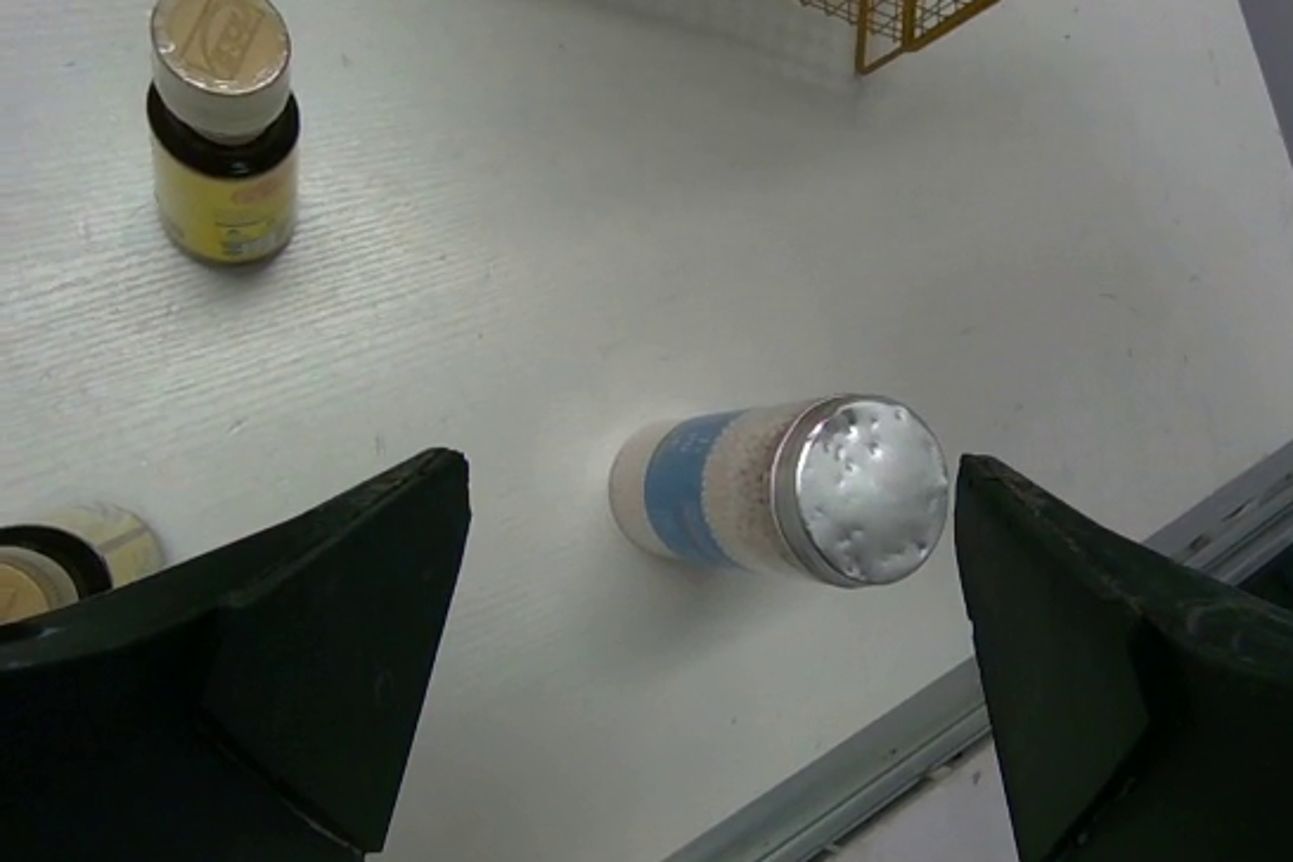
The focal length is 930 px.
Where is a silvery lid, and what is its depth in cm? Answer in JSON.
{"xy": [860, 474], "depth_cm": 27.4}
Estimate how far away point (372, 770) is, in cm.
11.2
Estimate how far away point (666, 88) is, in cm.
43.0
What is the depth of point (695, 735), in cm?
40.0
